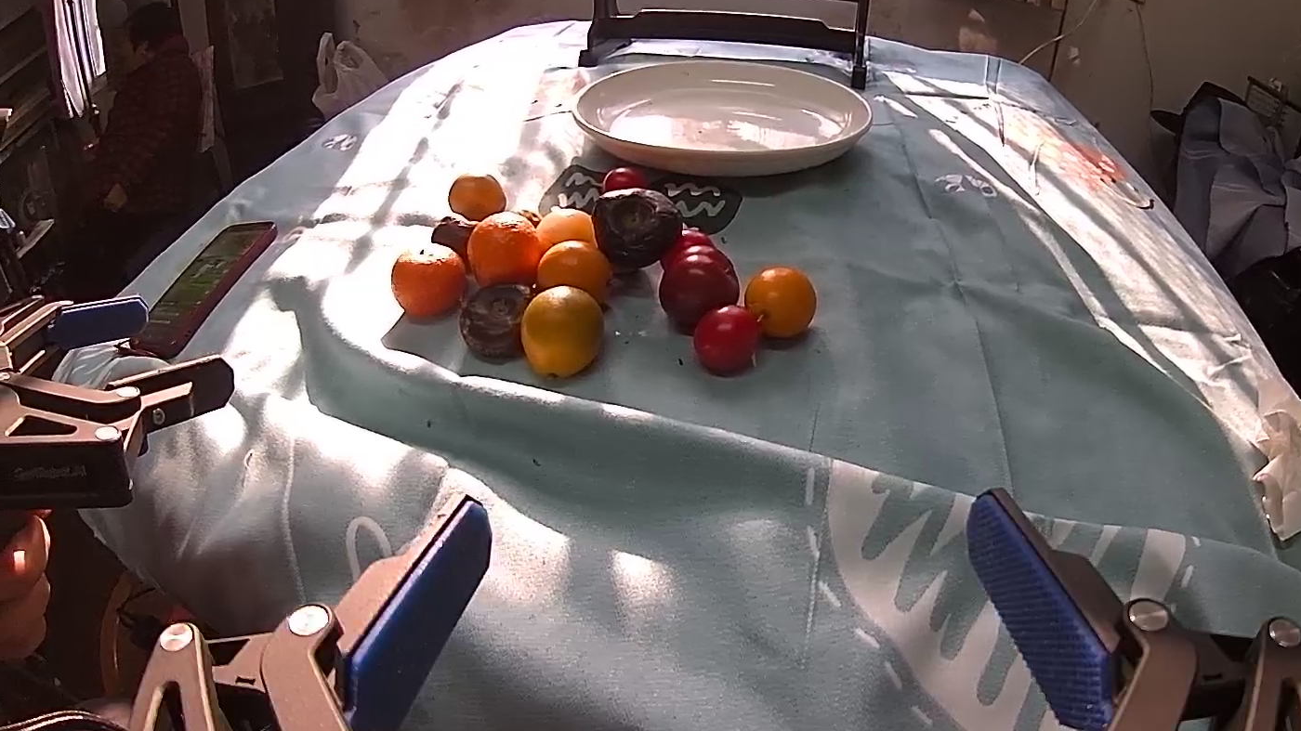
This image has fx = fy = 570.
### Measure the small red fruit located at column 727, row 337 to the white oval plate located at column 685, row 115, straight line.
Around 32.3 cm, point to point.

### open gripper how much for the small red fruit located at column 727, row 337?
Roughly 3.0 cm.

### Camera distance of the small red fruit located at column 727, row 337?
25.9 cm from the camera.

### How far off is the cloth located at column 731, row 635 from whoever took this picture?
It's 15.6 cm away.

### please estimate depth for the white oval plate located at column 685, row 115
It's about 50.5 cm away.

